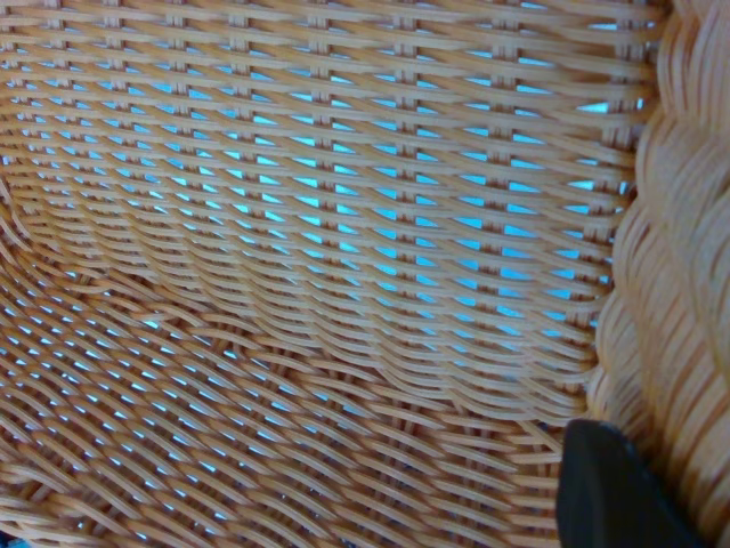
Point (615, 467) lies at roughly 10.3 cm from the camera.
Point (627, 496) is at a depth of 9.6 cm.
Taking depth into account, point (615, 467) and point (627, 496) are 0.7 cm apart.
